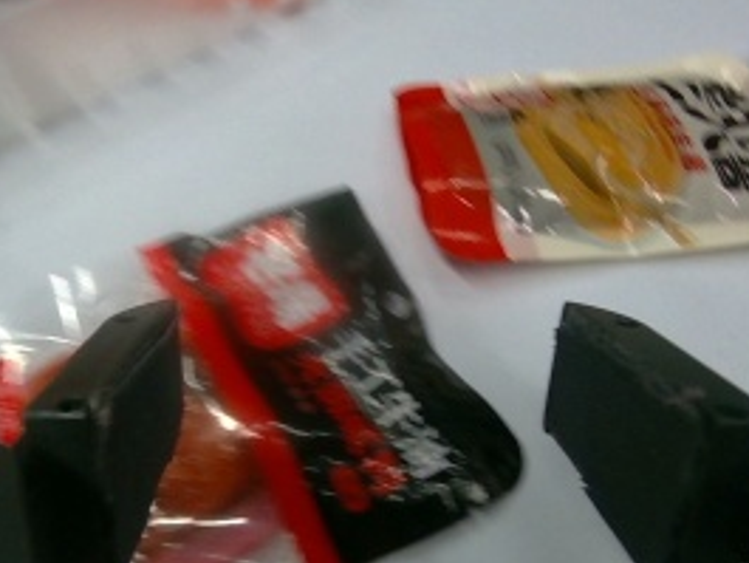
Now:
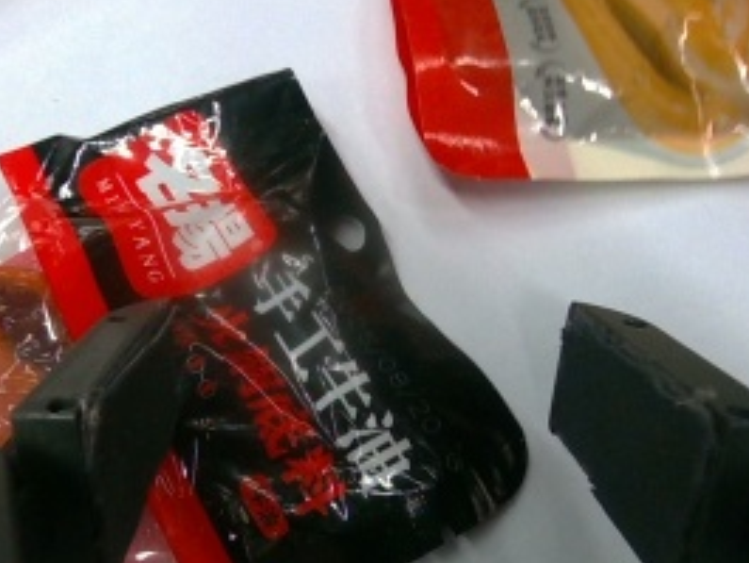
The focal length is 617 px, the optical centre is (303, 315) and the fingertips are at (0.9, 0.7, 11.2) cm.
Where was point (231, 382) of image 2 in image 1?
[321, 405]
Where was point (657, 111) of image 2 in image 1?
[591, 214]
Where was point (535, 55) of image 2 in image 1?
[506, 178]
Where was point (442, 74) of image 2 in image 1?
[442, 191]
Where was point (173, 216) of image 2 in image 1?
[271, 292]
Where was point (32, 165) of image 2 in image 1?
[164, 254]
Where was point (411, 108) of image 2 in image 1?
[423, 214]
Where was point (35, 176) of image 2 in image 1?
[167, 263]
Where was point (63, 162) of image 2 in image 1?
[186, 253]
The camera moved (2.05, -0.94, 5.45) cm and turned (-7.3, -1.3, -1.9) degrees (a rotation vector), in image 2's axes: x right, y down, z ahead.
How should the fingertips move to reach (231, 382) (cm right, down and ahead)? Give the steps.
In image 1: (321, 405)
Lens distortion: small
Corrected for the turn = (321, 405) rotated by (7.3, 1.3, 1.9) degrees = (333, 327)
Shift in x = 333 - 231 = 102 px
Pixels from centre = 333 - 303 = 30 px
Depth = (focal length * move right - pixels from centre * move ahead) / shift = (617 * 2.05 - 30 * 5.45) / 102 = (1264.85 - 163.5) / 102 = 1101.35 / 102 = 10.8 cm
Right of the camera = (x - centre x) * depth / focal length = (231 - 303) * 10.8 / 617 = -1.3 cm
Down from the camera = (y - centre y) * depth / focal length = (382 - 315) * 10.8 / 617 = 1.2 cm
Offset = (right, down, depth) - fingertips = (-1.3, 1.2, 10.8) - (0.9, 0.7, 11.2) = (-2.2, 0.5, -0.4) cm
Would the fingertips close on that exact spot? maybe
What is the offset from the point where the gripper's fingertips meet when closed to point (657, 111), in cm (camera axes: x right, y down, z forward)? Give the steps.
In image 1: (591, 214)
Lens distortion: small
Corrected for the turn = (591, 214) rotated by (7.3, 1.3, 1.9) degrees = (622, 140)
Shift in x = 622 - 657 = -35 px
Pixels from centre = 622 - 303 = 319 px
Depth = (focal length * move right - pixels from centre * move ahead) / shift = (617 * 2.05 - 319 * 5.45) / (-35) = (1264.85 - 1738.55) / (-35) = -473.7 / (-35) = 13.5 cm
Right of the camera = (x - centre x) * depth / focal length = (657 - 303) * 13.5 / 617 = 7.7 cm
Down from the camera = (y - centre y) * depth / focal length = (111 - 315) * 13.5 / 617 = -4.5 cm
Offset = (right, down, depth) - fingertips = (7.7, -4.5, 13.5) - (0.9, 0.7, 11.2) = (6.8, -5.2, 2.3) cm
Would the fingertips close on that exact spot? no
